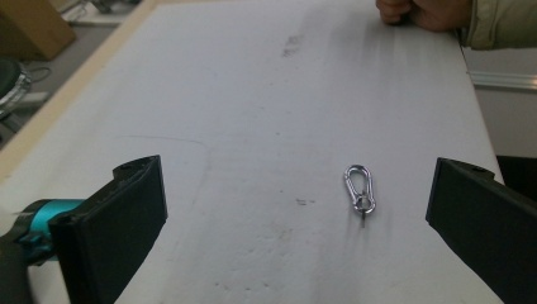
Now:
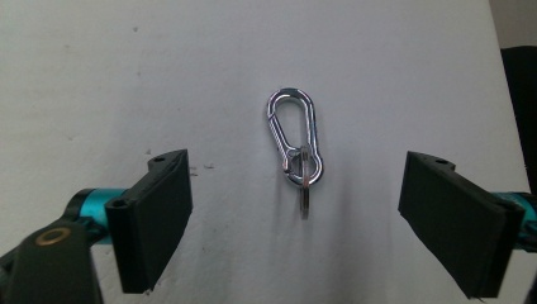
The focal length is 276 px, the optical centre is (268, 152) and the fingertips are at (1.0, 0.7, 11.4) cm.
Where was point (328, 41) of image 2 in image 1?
[381, 142]
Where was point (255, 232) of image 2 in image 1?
[335, 236]
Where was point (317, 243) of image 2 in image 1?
[371, 247]
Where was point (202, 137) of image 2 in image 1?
[308, 186]
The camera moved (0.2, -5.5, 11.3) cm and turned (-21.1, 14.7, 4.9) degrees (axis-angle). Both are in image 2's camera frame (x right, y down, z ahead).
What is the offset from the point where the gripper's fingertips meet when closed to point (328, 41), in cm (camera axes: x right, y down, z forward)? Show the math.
In image 1: (381, 142)
Lens distortion: small
Without the rotation = (381, 142) rotated by (21.1, -14.7, -4.9) degrees = (305, 31)
Parallax in x = 305 - 328 = -23 px
Pixels from centre = 305 - 268 = 37 px
Depth = (focal length · move right - pixels from centre · move ahead) / parallax = (276 · 0.2 - 37 · 11.3) / (-23) = (55.2 - 418.1) / (-23) = -362.9 / (-23) = 15.8 cm
Right of the camera = (x - centre x) · depth / focal length = (328 - 268) · 15.8 / 276 = 3.4 cm
Down from the camera = (y - centre y) · depth / focal length = (41 - 152) · 15.8 / 276 = -6.4 cm
From the fingertips = (right, down, depth) - fingertips = (3.4, -6.4, 15.8) - (1.0, 0.7, 11.4) = (2.4, -7.1, 4.4) cm
Between the fingers? no
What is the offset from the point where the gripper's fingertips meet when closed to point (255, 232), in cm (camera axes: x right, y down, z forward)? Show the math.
In image 1: (335, 236)
Lens distortion: small
Without the rotation = (335, 236) rotated by (21.1, -14.7, -4.9) degrees = (263, 128)
Parallax in y = 128 - 232 = -104 px
Pixels from centre = 128 - 152 = -24 px
Depth = (focal length · move down - pixels from centre · move ahead) / parallax = (276 · (-5.5) - (-24) · 11.3) / (-104) = (-1518 - (-271.2)) / (-104) = -1246.8 / (-104) = 12.0 cm
Right of the camera = (x - centre x) · depth / focal length = (255 - 268) · 12.0 / 276 = -0.6 cm
Down from the camera = (y - centre y) · depth / focal length = (232 - 152) · 12.0 / 276 = 3.5 cm
From the fingertips = (right, down, depth) - fingertips = (-0.6, 3.5, 12.0) - (1.0, 0.7, 11.4) = (-1.6, 2.8, 0.6) cm
Between the fingers? no
